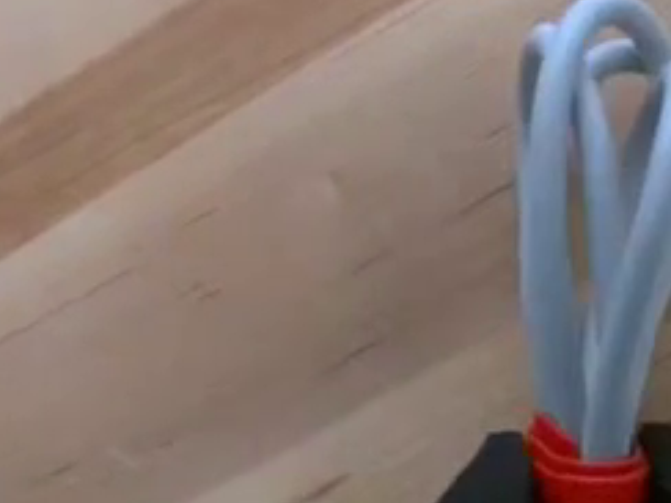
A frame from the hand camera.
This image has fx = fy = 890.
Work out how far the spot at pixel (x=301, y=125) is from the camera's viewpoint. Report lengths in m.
It's roughly 0.114 meters from the lens.
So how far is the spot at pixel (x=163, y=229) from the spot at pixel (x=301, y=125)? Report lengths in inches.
Close to 0.9 inches.
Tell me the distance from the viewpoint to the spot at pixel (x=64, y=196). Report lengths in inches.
That's 4.9 inches.
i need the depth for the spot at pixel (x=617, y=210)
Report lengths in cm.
Somewhere near 9.3 centimeters.
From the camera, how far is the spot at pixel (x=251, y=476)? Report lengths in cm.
Estimated at 11.3 centimeters.
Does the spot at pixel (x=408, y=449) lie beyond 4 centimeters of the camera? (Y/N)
Y
